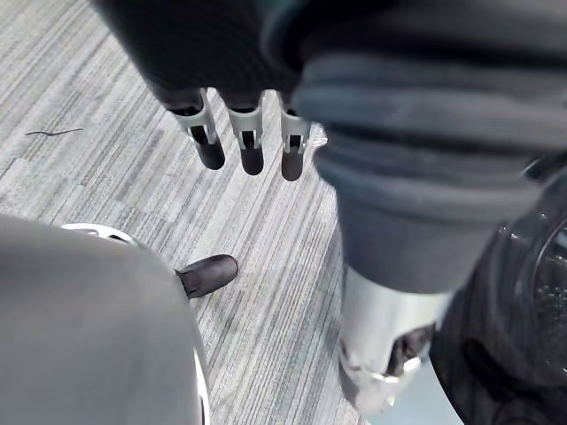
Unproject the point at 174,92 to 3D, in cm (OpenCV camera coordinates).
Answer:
(-3.0, -3.4, 7.1)

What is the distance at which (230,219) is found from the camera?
0.571 metres

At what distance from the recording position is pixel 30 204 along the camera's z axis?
486 millimetres

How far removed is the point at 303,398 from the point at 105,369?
1.604 ft

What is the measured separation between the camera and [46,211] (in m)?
0.491

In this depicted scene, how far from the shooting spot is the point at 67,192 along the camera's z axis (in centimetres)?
50.4

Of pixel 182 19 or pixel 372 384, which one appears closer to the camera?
pixel 182 19

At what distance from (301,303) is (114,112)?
55.4 cm

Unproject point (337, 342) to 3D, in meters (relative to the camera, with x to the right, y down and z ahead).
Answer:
(0.103, 0.260, 0.578)

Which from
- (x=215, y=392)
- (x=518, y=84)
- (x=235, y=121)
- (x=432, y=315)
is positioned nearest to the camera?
(x=518, y=84)

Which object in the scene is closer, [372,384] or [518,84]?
[518,84]

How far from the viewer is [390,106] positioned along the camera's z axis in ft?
0.154

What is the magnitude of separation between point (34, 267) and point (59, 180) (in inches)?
18.74

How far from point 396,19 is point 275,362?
0.591 metres

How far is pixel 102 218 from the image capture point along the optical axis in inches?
20.10

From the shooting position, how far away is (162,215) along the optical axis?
1.765ft

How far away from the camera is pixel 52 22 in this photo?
1.847 ft

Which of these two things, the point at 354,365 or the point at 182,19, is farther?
the point at 354,365

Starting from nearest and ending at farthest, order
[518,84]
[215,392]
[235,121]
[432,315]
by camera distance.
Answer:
[518,84], [432,315], [235,121], [215,392]

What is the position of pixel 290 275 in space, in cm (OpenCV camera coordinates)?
(0.1, 11.8, 58.0)

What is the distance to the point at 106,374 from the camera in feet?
0.496

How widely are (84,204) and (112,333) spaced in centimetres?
44.7

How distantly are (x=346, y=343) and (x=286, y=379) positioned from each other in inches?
19.25
